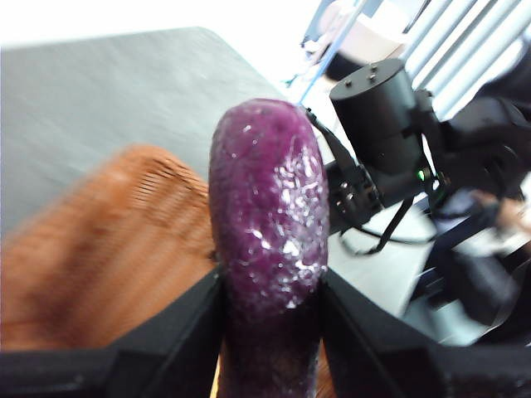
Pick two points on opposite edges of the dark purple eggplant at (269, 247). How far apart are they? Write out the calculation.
Physical size: about 3.3 cm
Edges: (216, 247), (327, 247)
Apparent size = 327 - 216 = 111 px
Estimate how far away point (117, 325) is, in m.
0.339
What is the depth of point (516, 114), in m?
0.309
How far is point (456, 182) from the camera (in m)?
0.330
